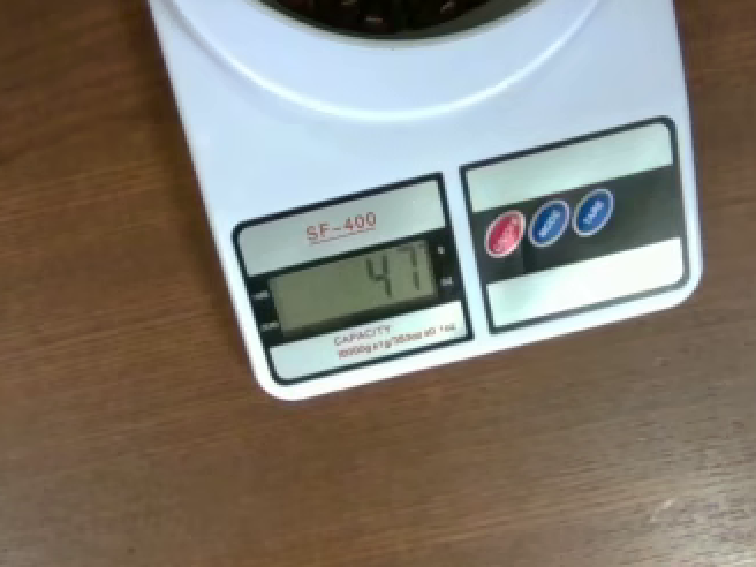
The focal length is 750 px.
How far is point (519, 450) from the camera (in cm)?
27.4
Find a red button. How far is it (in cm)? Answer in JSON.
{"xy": [505, 231], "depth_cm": 23.9}
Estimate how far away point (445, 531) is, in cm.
27.9
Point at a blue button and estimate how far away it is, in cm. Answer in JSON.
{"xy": [598, 206], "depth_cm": 23.8}
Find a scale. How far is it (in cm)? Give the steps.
Location: (448, 180)
Edge pixels: (200, 174), (681, 57)
Size in pixels = √((681 − 200)² + (174 − 57)²) = 495 px
Real size ≈ 15.2 cm
Distance from the camera = focal length × real size ÷ size in pixels = 750 × 15.2 ÷ 495 = 23.0 cm
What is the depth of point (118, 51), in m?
0.246
